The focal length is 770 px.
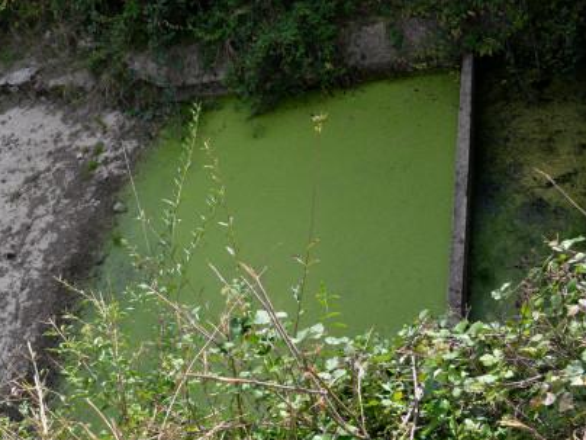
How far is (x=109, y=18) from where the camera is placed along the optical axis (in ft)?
20.1

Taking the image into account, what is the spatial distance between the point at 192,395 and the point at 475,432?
1.45 meters

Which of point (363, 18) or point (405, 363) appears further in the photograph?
point (363, 18)

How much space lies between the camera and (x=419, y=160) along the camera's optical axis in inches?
185

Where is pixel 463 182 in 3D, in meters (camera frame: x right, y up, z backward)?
(0.95, 0.21, -4.35)

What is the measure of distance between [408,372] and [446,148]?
7.97 ft

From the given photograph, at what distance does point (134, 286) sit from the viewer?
15.2 ft

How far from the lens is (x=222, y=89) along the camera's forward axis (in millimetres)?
5813

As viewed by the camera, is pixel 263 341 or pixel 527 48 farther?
pixel 527 48

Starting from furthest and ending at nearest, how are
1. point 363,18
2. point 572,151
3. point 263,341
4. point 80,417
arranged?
point 363,18
point 572,151
point 80,417
point 263,341

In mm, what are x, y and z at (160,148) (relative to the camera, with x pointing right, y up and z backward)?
(-983, 527, -5663)

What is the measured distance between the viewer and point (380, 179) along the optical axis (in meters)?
4.68

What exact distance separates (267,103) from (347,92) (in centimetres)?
57

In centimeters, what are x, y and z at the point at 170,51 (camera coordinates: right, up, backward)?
(-95, 130, -589)

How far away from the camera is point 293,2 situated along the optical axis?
5689 mm

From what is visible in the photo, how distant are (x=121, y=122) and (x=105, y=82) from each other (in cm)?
39

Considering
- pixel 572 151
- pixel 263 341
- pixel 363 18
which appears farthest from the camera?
pixel 363 18

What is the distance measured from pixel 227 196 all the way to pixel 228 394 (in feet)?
6.59

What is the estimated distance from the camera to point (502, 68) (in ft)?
17.1

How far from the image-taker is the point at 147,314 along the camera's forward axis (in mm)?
4360

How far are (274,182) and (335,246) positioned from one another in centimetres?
78

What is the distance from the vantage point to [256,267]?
439cm
